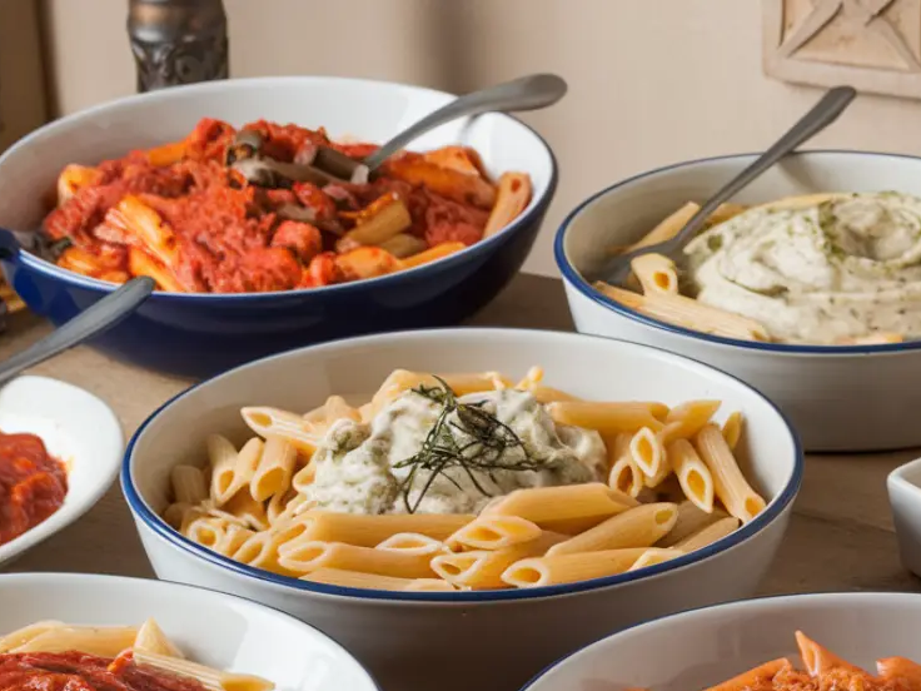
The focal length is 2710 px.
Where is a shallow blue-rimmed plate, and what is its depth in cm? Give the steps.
Location: (464, 622)
Edges: (128, 502), (782, 513)
Apparent size = √((782 − 128)² + (513 − 502)²) = 654 px
True size ≈ 21.9 cm
Depth = focal length × true size ÷ apparent size = 2710 × 21.9 ÷ 654 = 90.7 cm
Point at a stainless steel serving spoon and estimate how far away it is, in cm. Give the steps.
Location: (377, 158)
Edges: (245, 175), (563, 85)
Apparent size = √((563 − 245)² + (175 − 85)²) = 330 px
True size ≈ 15.4 cm
Depth = focal length × true size ÷ apparent size = 2710 × 15.4 ÷ 330 = 126.5 cm
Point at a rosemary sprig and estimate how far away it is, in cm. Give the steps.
Location: (462, 446)
Edges: (394, 465), (519, 438)
Apparent size = √((519 − 394)² + (465 − 438)²) = 128 px
True size ≈ 4.5 cm
Depth = focal length × true size ÷ apparent size = 2710 × 4.5 ÷ 128 = 95.3 cm
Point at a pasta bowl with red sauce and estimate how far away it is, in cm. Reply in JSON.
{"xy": [255, 239], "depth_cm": 114.7}
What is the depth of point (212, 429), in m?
1.02
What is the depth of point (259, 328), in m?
1.11
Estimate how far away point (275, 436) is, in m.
1.00
